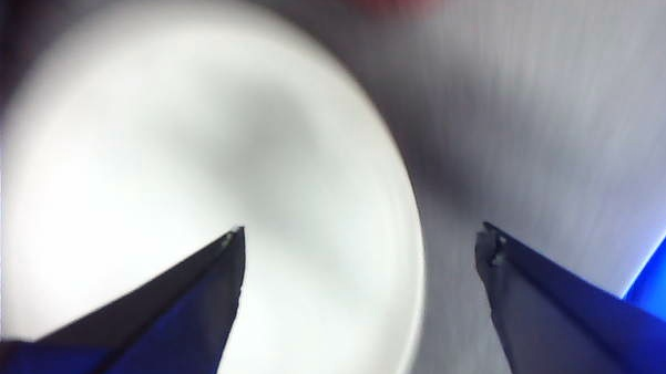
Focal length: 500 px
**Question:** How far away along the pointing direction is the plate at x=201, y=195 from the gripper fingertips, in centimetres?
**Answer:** roughly 8.9cm

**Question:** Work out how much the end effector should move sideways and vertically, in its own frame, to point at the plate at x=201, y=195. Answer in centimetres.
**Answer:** left by 7.3cm / down by 3.1cm

